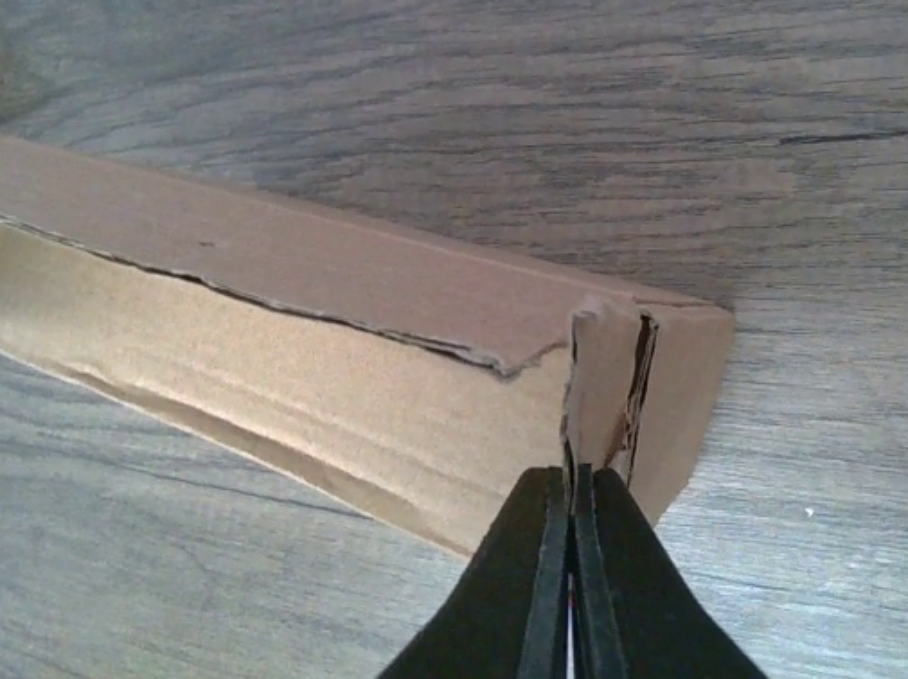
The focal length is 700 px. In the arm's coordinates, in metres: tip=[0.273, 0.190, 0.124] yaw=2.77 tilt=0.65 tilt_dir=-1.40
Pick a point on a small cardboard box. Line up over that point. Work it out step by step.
Small cardboard box: at (391, 365)
Going straight down, the gripper lands at: (708, 420)
Offset right in the picture ≈ -0.045 m
Offset up in the picture ≈ 0.018 m
Picture right, in the arm's axes = (cos(yaw), sin(yaw)) = (cos(2.77), sin(2.77)) = (-0.932, 0.363)
Picture up, in the arm's axes = (-sin(yaw), cos(yaw)) = (-0.363, -0.932)
Move = offset right · picture right + offset up · picture up = -0.045 · (-0.932, 0.363) + 0.018 · (-0.363, -0.932) = (0.035, -0.033) m
New position = tip + move = (0.273, 0.190) + (0.035, -0.033) = (0.308, 0.157) m
Distance to move = √(0.035² + (-0.033)²) = 0.048 m
Lined up to begin with (within 0.02 m)? 0.048 ≥ 0.02, so no
